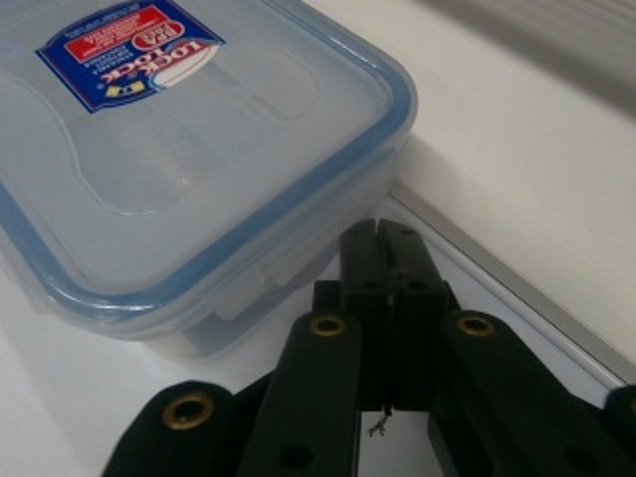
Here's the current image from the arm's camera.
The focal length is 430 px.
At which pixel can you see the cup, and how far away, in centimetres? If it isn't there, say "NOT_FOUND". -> NOT_FOUND
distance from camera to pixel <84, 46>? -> About 11.4 centimeters.
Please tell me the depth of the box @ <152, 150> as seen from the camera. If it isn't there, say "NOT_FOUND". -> About 9.7 centimeters.
